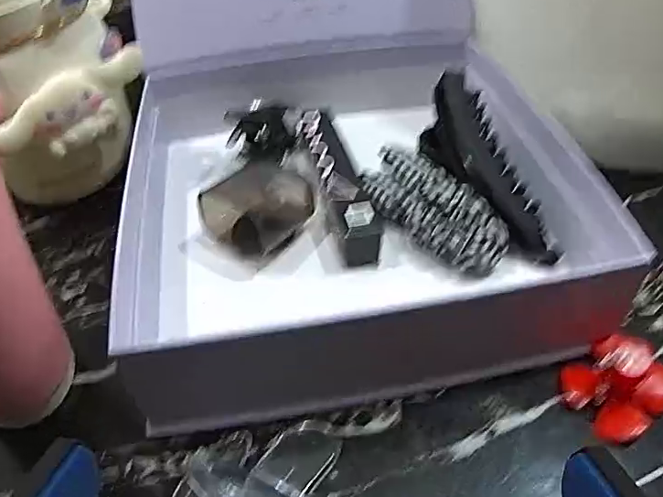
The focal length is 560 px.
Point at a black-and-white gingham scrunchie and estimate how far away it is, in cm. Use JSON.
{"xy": [445, 218], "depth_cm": 27.5}
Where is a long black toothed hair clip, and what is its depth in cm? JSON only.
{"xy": [461, 139], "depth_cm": 28.6}
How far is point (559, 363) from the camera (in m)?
0.244
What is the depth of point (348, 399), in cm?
23.5
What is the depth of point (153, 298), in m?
0.266
